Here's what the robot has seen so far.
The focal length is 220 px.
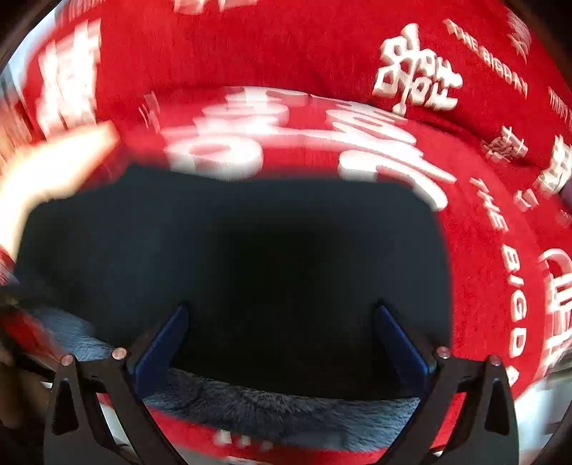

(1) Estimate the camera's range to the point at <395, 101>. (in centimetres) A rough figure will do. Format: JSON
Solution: {"estimate_cm": 32}
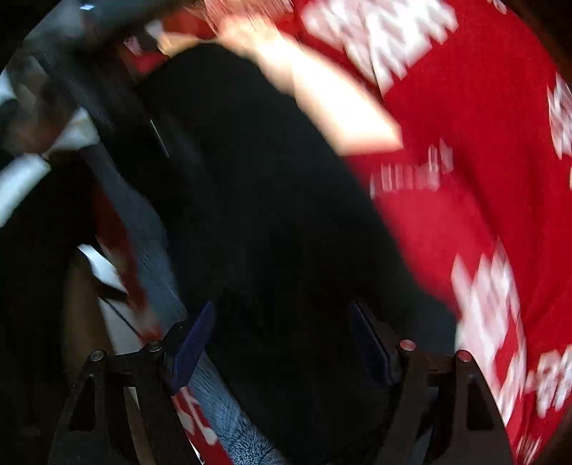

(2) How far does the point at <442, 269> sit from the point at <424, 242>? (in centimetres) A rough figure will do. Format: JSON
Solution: {"estimate_cm": 4}
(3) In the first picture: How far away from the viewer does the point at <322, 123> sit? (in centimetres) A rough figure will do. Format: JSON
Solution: {"estimate_cm": 31}
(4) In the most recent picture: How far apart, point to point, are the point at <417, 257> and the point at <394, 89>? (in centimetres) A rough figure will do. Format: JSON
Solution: {"estimate_cm": 35}
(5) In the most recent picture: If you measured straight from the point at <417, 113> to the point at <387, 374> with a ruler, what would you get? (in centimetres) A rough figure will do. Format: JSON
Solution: {"estimate_cm": 45}
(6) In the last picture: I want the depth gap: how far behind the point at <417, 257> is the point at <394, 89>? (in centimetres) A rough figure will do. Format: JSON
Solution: {"estimate_cm": 11}
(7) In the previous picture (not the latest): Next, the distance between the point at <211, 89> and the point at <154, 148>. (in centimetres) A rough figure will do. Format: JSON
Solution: {"estimate_cm": 18}
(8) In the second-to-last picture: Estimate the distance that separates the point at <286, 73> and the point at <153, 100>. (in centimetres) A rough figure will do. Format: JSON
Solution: {"estimate_cm": 30}
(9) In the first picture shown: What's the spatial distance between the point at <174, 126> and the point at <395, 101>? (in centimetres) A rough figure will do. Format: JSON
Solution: {"estimate_cm": 42}
